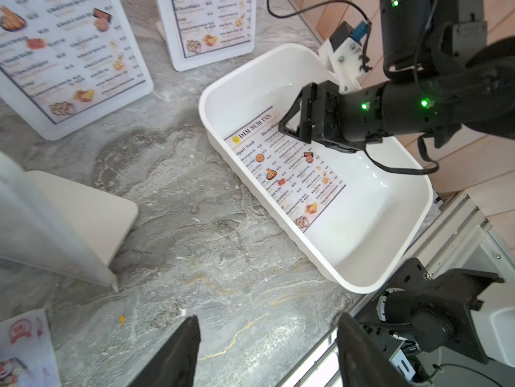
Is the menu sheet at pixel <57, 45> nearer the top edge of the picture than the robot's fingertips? Yes.
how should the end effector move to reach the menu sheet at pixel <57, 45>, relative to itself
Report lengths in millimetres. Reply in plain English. About 241 millimeters left, 123 millimeters up and 237 millimeters forward.
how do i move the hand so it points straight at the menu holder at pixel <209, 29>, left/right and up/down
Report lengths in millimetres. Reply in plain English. Roughly 97 millimeters left and 161 millimeters up.
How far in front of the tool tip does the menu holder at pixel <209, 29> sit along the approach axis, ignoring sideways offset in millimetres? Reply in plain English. Looks like 382 millimeters.
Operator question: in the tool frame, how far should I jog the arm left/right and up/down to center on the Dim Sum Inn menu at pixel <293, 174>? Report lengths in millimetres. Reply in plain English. The alignment correction needed for the Dim Sum Inn menu at pixel <293, 174> in gripper coordinates is 46 millimeters right and 47 millimeters down.
